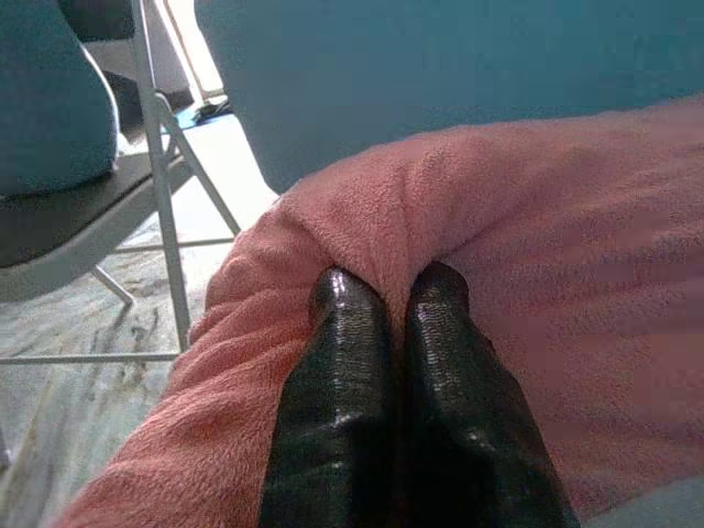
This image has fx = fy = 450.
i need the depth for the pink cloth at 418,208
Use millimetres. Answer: 92 millimetres
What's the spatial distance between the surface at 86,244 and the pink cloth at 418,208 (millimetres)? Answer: 530 millimetres
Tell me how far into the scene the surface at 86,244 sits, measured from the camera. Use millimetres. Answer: 512 millimetres
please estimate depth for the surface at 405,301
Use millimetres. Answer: 80 millimetres
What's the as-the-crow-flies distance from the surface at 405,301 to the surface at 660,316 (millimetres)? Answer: 56 millimetres
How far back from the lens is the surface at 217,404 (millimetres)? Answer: 82 millimetres
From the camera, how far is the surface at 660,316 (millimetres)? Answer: 93 millimetres
